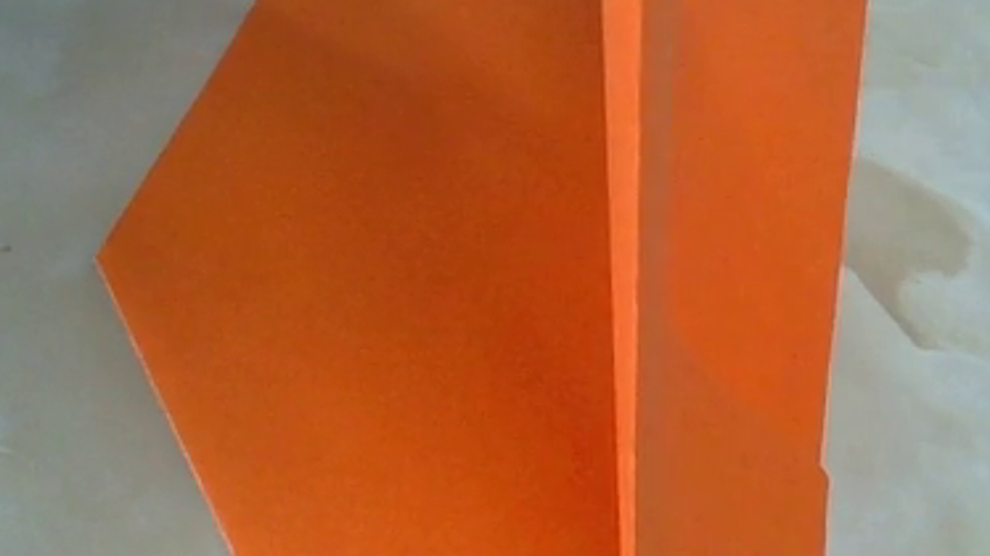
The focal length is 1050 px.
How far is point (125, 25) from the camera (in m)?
0.155
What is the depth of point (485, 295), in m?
0.144
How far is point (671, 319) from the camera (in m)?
0.140
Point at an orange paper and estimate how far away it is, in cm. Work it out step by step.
Position in the image: (472, 260)
Endpoints: (134, 202), (837, 252)
Size in the image = sqrt((837 - 134)**2 + (252 - 202)**2) = 705 px
Physical size ~ 10.0 cm
Distance = focal length * physical size / size in the image = 1050 * 10.0 / 705 = 14.9 cm
